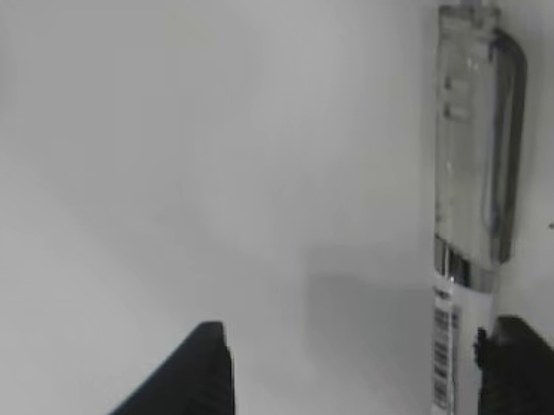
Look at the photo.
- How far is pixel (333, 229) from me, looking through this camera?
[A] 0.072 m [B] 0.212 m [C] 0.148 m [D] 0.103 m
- [C]
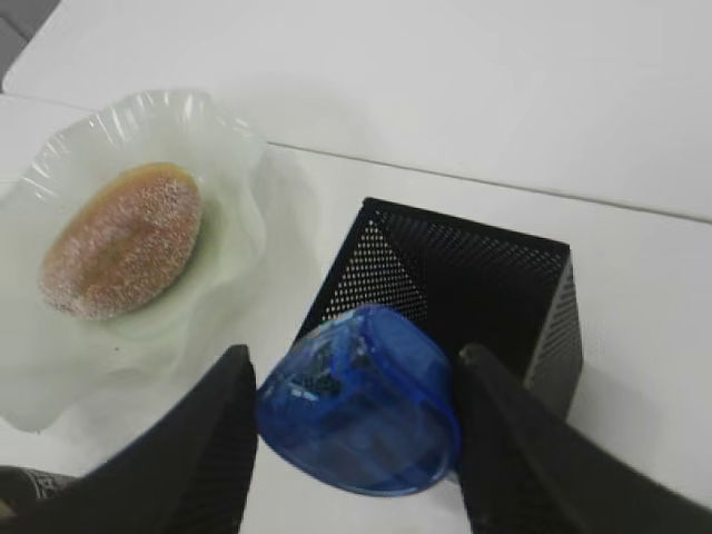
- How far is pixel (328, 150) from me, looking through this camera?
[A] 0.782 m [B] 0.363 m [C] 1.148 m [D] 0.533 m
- [B]
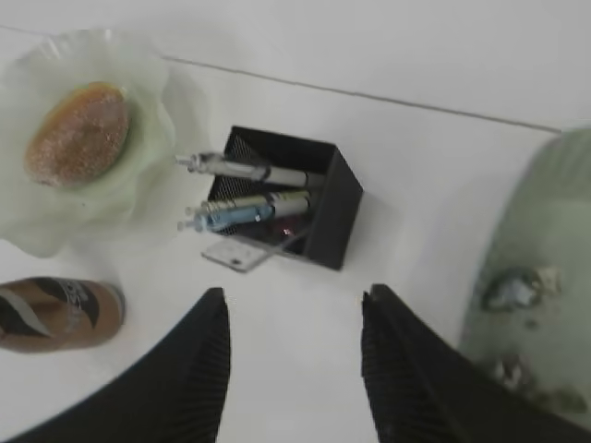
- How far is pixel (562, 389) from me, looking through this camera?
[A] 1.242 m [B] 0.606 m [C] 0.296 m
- [C]
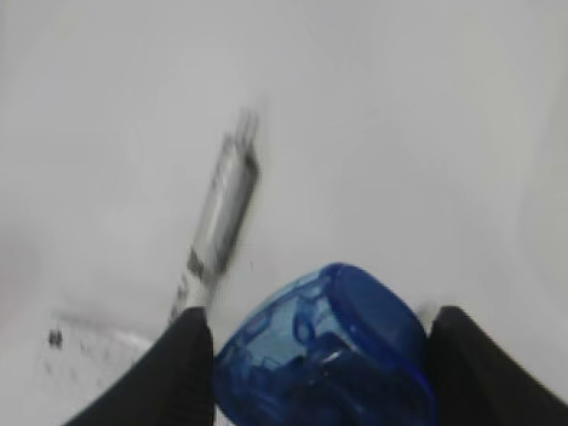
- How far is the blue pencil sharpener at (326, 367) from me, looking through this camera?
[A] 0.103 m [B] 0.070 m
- [A]
